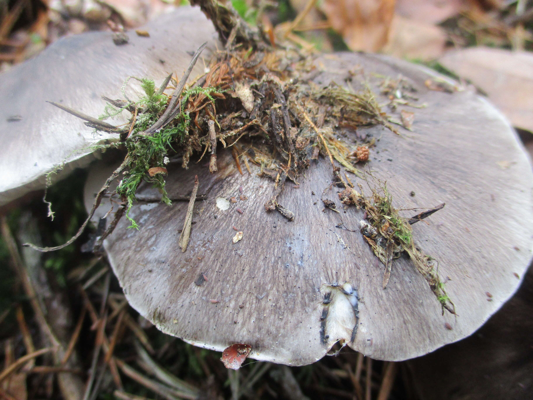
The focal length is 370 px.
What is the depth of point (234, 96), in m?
0.088
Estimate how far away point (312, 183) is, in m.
0.086
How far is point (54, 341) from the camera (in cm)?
11.4
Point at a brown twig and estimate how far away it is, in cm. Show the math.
Location: (90, 213)
Edge pixels: (45, 251), (129, 159)
Size in the image = √((129 - 45)² + (251 - 159)²) = 125 px
Physical size ≈ 2.7 cm
Depth = focal length × physical size / size in the image = 370 × 2.7 / 125 = 8.0 cm
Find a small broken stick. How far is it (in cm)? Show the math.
Location: (188, 218)
Edge pixels: (181, 252), (197, 175)
Size in the image = √((197 - 181)² + (252 - 175)²) = 79 px
Physical size ≈ 1.8 cm
Depth = focal length × physical size / size in the image = 370 × 1.8 / 79 = 8.4 cm
